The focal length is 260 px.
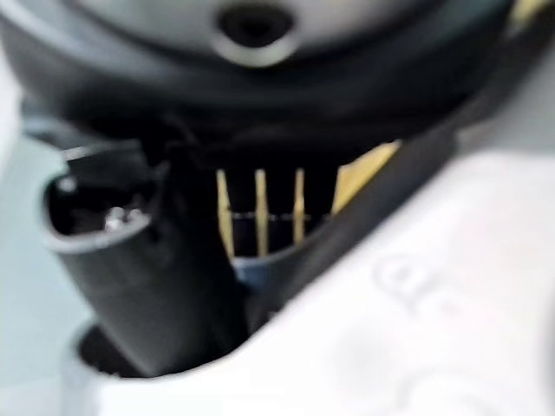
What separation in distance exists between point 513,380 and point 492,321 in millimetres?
19

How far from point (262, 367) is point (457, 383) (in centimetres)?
6.3

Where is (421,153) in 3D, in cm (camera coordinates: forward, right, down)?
(9.4, 5.2, -2.3)

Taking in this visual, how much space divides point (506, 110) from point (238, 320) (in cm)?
11.6

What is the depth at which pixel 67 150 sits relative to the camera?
0.177ft

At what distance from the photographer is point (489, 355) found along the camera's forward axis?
0.268 ft

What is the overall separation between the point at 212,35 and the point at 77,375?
0.098 meters

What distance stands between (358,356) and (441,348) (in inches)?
1.81

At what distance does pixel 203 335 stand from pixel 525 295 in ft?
0.279

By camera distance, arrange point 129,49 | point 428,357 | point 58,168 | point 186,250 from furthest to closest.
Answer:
1. point 58,168
2. point 428,357
3. point 186,250
4. point 129,49

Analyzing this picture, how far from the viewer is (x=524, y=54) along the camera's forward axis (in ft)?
0.278

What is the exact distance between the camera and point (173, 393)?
6.6cm

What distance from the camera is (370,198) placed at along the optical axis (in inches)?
3.64

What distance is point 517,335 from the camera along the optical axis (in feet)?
0.206

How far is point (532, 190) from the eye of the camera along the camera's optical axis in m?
0.071

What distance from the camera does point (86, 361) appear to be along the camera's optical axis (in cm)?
8.5

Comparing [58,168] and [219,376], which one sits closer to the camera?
[219,376]

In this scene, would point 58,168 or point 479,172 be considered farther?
point 58,168

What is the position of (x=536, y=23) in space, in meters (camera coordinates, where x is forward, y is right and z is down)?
(0.079, 0.083, -0.062)

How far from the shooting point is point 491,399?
0.076 m

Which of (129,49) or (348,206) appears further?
(348,206)

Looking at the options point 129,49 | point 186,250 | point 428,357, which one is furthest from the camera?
point 428,357

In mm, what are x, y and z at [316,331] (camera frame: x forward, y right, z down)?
(65, 10, 29)
